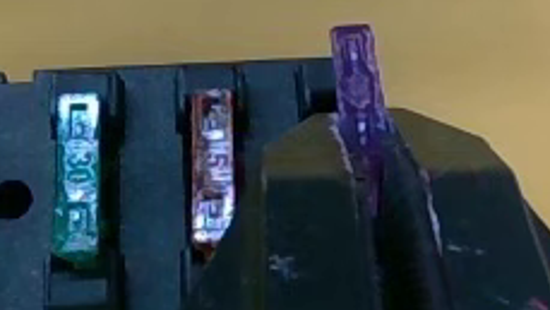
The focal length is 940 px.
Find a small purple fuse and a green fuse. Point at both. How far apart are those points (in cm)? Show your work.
Small purple fuse: pixel (361, 99), depth ≈ 9.8 cm
Green fuse: pixel (78, 111), depth ≈ 11.5 cm
Offset in the image plane ≈ 3.3 cm
Depth offset = 11.5 - 9.8 = 1.7 cm
Distance = √(offset in the image plane² + depth offset²) = √(3.3² + 1.7²) = 3.7 cm
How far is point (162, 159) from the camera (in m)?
0.117
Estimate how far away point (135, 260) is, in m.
0.111
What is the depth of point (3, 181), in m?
0.116
